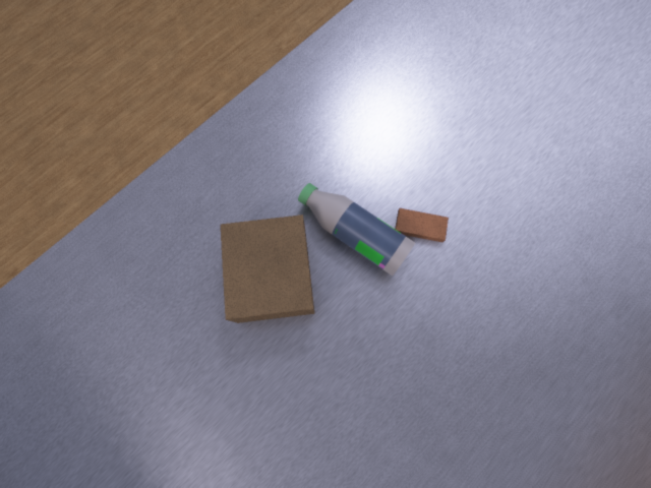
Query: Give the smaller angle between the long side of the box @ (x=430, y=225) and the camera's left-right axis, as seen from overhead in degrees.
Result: 12°
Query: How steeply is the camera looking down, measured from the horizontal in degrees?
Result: 75°
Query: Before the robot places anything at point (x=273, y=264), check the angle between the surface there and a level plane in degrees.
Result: 0°
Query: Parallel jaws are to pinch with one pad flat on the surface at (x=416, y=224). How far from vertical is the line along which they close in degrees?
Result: 0°
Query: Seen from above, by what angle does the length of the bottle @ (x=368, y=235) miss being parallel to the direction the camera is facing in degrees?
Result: 55°
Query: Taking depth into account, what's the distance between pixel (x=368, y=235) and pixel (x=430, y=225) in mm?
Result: 104 millimeters
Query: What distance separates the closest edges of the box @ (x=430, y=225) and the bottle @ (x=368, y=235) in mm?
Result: 8 millimeters
